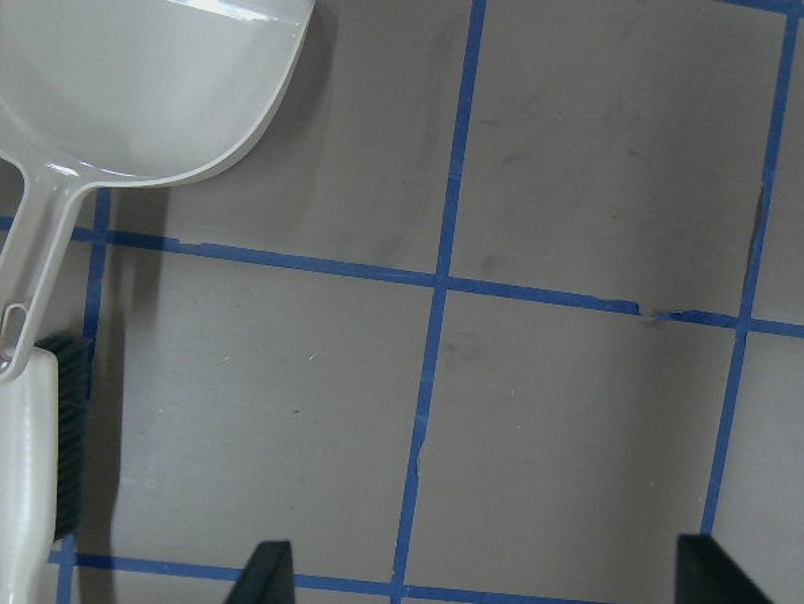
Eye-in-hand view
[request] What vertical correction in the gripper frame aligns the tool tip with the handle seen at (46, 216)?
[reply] Up by 0.103 m
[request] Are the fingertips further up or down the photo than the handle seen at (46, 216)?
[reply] Down
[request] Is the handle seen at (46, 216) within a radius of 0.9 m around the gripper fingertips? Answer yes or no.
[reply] Yes
